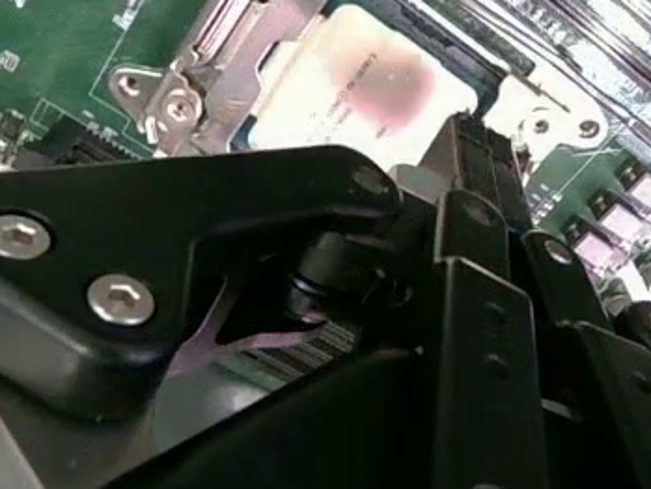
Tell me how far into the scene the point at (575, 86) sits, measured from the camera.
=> 16.4 cm.
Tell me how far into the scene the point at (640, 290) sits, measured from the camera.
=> 19.3 cm.
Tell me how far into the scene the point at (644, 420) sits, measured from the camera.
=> 8.4 cm.
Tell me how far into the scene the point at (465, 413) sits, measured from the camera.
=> 7.4 cm.
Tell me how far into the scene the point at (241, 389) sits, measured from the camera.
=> 22.3 cm.
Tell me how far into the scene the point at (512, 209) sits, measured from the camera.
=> 13.2 cm.
